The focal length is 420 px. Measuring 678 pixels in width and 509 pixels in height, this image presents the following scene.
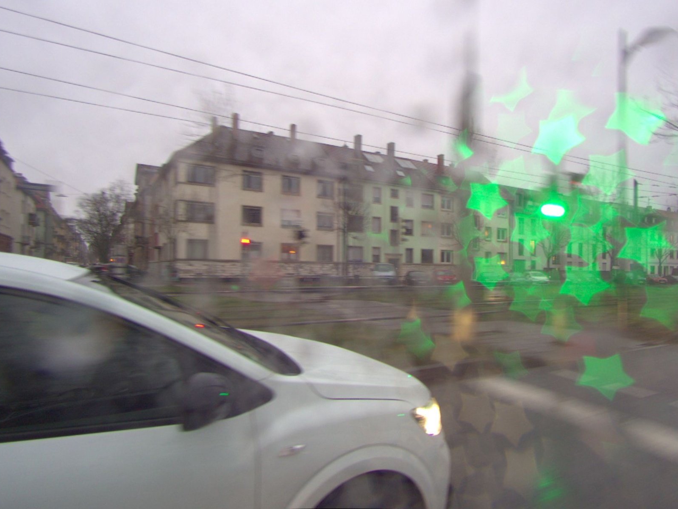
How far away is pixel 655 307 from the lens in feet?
44.2

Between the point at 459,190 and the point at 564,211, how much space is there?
8.18ft

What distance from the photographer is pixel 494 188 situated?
56.7m

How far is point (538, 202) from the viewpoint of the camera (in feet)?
26.6

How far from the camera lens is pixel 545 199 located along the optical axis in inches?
310

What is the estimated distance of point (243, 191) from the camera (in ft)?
125

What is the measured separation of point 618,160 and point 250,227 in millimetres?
32314

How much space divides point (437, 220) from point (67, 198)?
42554 mm

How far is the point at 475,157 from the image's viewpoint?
6849 millimetres

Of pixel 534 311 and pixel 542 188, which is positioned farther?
pixel 534 311

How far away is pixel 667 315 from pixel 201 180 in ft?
110

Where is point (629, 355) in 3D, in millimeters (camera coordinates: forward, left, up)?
(6648, -4672, -1558)

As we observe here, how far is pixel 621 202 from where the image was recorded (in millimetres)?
9243

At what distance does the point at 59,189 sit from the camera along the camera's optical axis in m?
12.2

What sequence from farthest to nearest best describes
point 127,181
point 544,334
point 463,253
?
1. point 127,181
2. point 544,334
3. point 463,253

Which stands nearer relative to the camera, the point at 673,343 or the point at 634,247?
the point at 673,343

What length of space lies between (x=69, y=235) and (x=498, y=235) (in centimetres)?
5235

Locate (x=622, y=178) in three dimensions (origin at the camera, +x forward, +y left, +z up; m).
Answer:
(9.41, -6.42, 1.66)

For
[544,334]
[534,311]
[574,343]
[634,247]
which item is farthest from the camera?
[634,247]

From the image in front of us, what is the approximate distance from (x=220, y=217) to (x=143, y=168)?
117 ft

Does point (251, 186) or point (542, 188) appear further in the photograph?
point (251, 186)

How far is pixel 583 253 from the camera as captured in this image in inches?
2565

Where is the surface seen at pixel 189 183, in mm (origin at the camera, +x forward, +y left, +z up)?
(35593, 12676, 5814)
